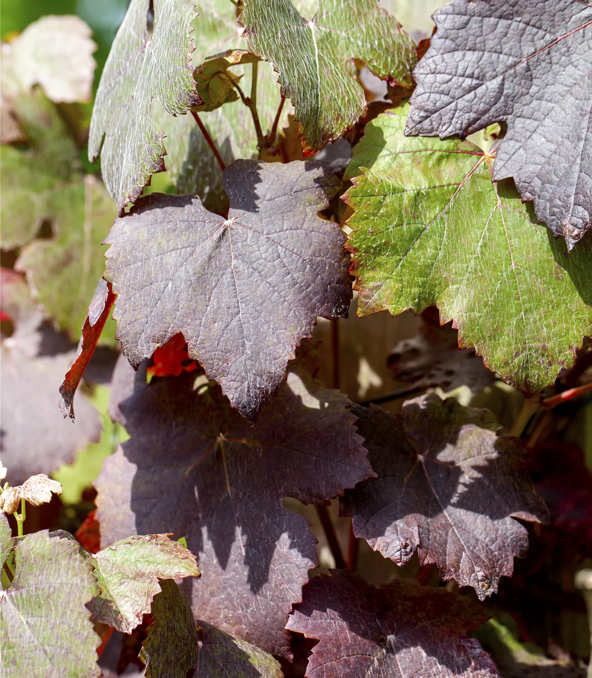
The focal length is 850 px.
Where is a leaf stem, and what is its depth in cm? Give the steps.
Pixel: (209, 140)
Endpoints: (193, 110), (224, 169)
Span in pixels = √((224 − 193)² + (169 − 110)²) = 67 px
Real span ≈ 2.7 cm
Distance from the camera = focal length × real span / span in pixels = 850 × 2.7 / 67 = 34.3 cm
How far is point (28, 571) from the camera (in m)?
0.287
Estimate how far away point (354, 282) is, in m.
0.310
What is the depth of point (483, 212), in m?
0.316
